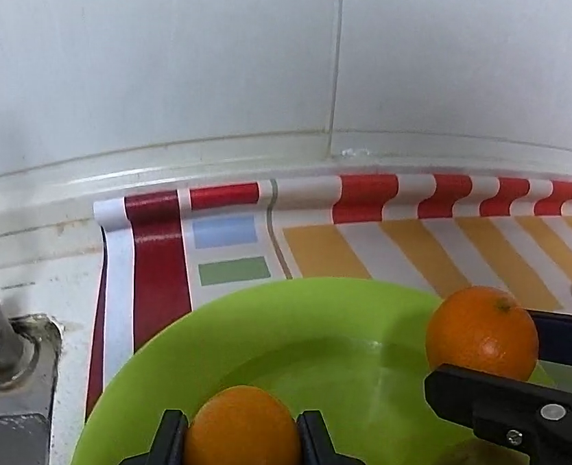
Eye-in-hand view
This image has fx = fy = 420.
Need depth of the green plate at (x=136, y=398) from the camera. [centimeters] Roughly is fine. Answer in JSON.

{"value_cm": 15}

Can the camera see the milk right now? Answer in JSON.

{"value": false}

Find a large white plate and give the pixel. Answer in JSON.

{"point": null}

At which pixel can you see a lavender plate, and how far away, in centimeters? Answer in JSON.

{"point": null, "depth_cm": null}

